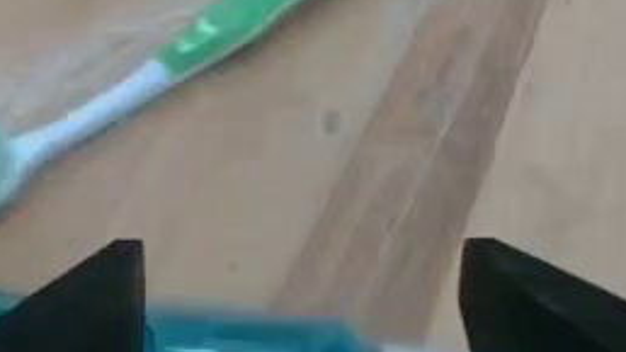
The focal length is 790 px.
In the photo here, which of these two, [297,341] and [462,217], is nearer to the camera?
[297,341]

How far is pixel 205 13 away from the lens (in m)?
0.168

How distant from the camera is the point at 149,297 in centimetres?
14.0

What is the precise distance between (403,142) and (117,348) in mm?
84

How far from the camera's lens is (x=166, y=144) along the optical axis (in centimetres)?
15.8

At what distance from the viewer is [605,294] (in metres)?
0.091

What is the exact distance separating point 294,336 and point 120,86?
7.1 cm

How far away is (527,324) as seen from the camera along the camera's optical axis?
0.299ft

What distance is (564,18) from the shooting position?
0.574 ft

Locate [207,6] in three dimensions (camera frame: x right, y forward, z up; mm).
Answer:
(-25, 180, 39)

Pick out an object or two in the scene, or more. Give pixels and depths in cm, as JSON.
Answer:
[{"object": "wrapped green-and-white toothbrush", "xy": [243, 10], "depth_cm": 16.7}]

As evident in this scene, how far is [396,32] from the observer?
17.4cm

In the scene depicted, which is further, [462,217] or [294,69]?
[294,69]

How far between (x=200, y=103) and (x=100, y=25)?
1.37 inches

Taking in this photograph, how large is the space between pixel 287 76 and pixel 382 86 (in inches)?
0.78

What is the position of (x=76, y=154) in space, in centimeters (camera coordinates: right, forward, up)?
(-4.9, 15.7, 0.4)

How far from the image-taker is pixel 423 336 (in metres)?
0.136

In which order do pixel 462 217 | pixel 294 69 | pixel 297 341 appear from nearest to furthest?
pixel 297 341
pixel 462 217
pixel 294 69
